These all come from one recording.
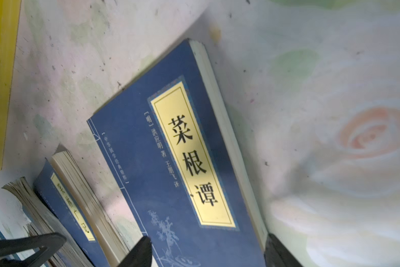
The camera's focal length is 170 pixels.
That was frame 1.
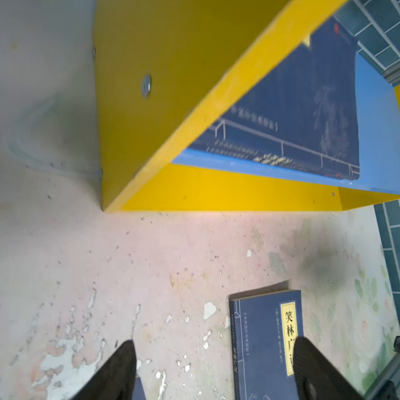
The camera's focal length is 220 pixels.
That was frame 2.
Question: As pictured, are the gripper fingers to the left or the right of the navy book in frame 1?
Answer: right

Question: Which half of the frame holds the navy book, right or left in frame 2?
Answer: right

